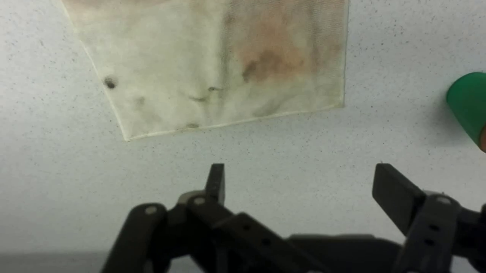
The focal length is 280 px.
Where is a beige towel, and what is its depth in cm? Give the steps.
Location: (206, 63)
Edges: (96, 70), (343, 70)
Apparent size = 343 − 96 = 247 px
True size ≈ 29.2 cm
Distance from the camera = focal length × true size / apparent size = 280 × 29.2 / 247 = 33.1 cm
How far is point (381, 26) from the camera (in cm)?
30.0
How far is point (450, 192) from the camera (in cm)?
45.6
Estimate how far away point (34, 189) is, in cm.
43.2
